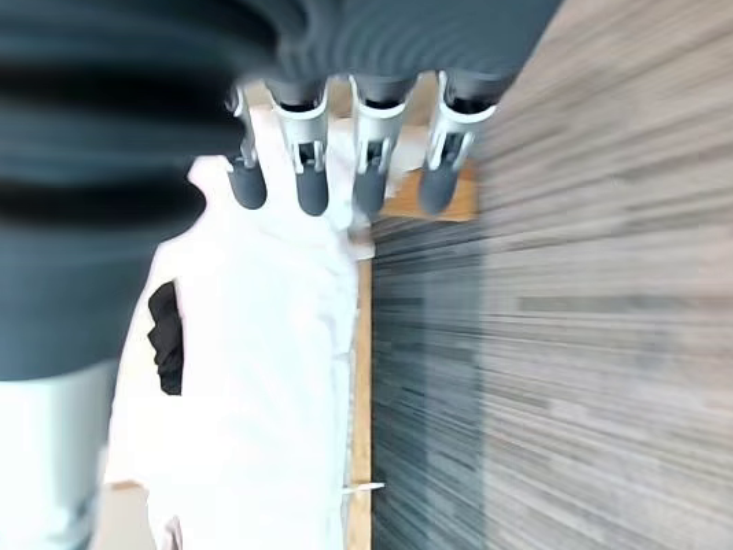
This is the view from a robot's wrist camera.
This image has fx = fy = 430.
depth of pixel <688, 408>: 68.1 centimetres
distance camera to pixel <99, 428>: 12.0 centimetres
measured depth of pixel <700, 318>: 67.1 centimetres
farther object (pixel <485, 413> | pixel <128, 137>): pixel <485, 413>
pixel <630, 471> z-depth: 74.8 centimetres
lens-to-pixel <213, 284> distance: 77.1 centimetres
